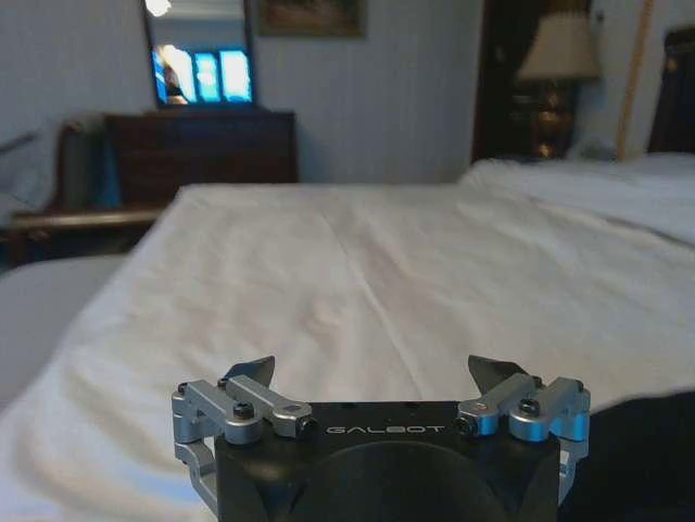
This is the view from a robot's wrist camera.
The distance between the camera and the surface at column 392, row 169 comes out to 12 ft.
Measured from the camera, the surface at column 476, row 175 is 6 ft away.
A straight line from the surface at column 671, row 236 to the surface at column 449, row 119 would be 10 ft long.
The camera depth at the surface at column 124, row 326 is 2 ft.
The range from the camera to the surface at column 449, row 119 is 12 ft.
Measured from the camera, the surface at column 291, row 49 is 10 ft away.
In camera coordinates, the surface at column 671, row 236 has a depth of 3 ft.
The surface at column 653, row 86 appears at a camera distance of 7 ft.
